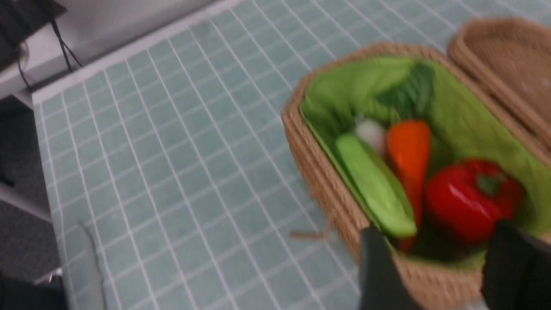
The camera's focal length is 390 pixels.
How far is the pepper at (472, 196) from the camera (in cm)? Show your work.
Physical size ≈ 7.2 cm
Edges: (442, 227), (501, 168)
Size in pixels = √((501 - 442)² + (227 - 168)²) = 83 px
Depth = focal length × physical size / size in pixels = 390 × 7.2 / 83 = 33.8 cm
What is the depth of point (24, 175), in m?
1.57
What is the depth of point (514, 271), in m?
0.10
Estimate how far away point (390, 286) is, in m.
0.08
